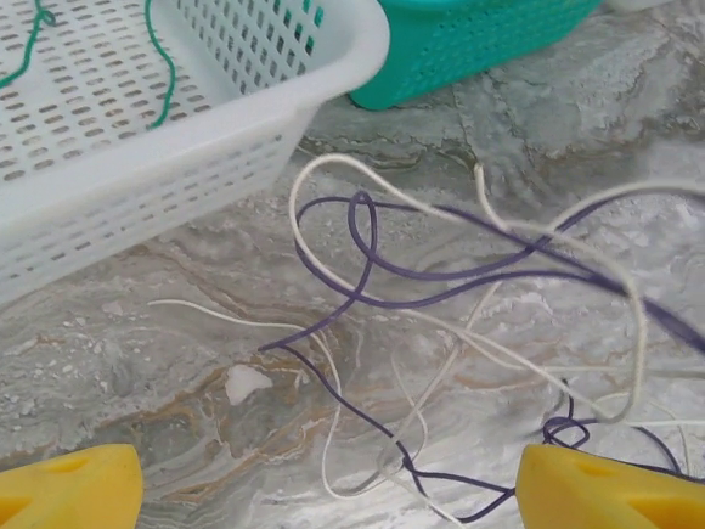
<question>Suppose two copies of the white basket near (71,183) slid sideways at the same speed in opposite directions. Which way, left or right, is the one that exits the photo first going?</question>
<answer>Left.</answer>
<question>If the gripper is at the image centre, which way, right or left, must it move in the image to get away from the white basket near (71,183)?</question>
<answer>Right.</answer>
